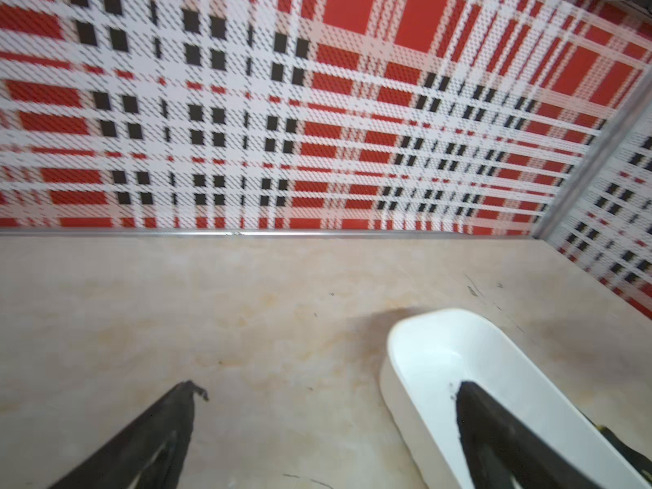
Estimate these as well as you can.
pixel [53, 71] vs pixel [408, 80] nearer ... Pixel [53, 71]
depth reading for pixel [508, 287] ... 51.6 centimetres
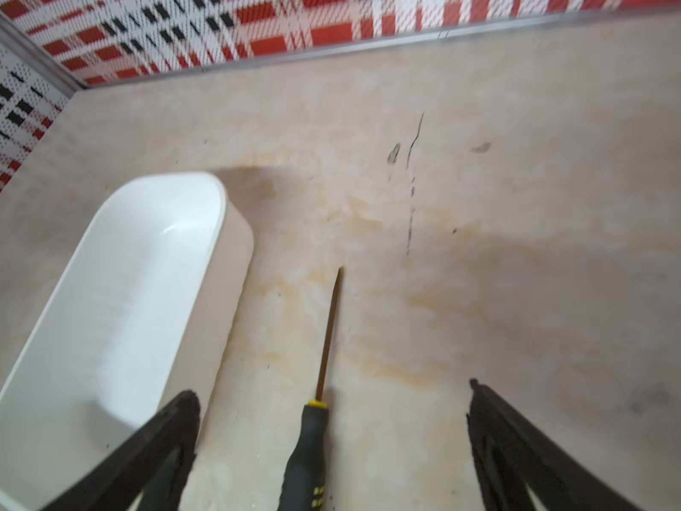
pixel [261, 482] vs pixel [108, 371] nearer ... Pixel [261, 482]
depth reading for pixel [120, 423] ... 26.0 centimetres
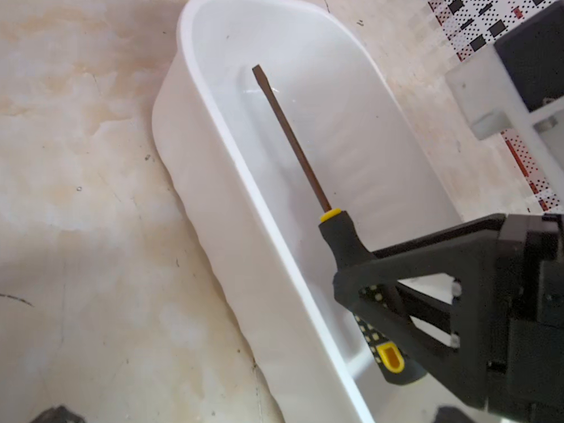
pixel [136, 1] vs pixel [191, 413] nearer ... Pixel [191, 413]
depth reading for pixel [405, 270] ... 17.8 centimetres
